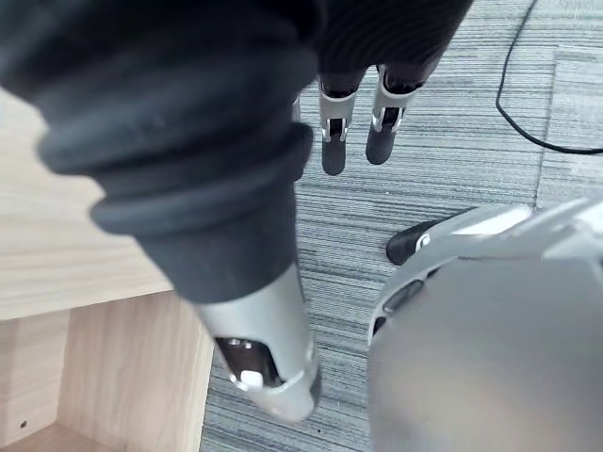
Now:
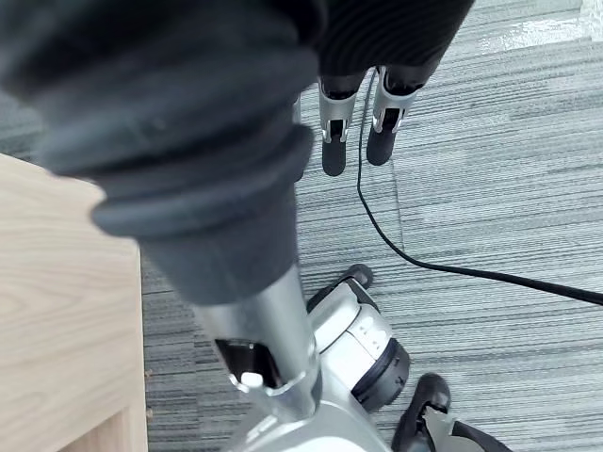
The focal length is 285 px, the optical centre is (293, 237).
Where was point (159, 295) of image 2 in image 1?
hidden
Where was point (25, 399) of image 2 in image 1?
hidden
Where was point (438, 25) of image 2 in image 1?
on the gripper
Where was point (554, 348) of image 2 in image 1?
out of view
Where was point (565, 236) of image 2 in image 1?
out of view
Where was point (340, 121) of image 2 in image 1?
on the gripper
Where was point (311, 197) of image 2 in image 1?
[440, 119]
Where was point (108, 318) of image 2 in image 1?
hidden
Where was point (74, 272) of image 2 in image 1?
hidden
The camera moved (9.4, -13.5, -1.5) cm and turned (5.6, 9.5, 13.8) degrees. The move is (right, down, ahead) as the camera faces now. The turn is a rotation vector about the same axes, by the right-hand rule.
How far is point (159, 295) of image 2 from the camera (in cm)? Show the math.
In image 1: hidden, so can't triangulate
Depth by eye ≈ 65.8 cm
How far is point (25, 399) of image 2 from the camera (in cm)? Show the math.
In image 1: hidden, so can't triangulate
Depth by eye ≈ 37.9 cm
